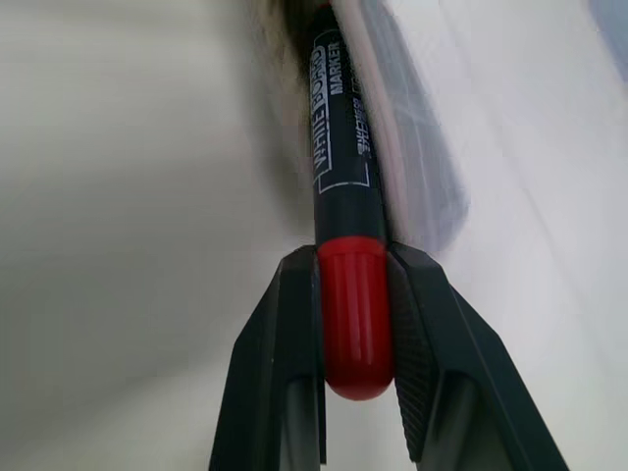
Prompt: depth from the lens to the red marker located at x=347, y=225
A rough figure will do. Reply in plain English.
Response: Somewhere near 3 inches.

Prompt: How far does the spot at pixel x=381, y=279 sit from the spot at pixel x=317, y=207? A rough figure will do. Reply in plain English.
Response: My estimate is 1 inch.

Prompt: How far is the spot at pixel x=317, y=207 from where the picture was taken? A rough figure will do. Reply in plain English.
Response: Approximately 4 inches.

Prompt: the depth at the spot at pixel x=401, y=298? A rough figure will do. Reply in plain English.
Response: About 3 inches.

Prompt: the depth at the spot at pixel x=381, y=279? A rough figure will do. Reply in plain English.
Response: 3 inches.

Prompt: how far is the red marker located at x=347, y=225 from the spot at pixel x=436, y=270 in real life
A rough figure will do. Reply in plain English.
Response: 1 inch

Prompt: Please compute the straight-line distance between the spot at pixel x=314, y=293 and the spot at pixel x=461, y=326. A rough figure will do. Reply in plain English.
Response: Somewhere around 1 inch.

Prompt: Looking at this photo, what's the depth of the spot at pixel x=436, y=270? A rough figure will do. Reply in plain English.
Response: Roughly 3 inches.

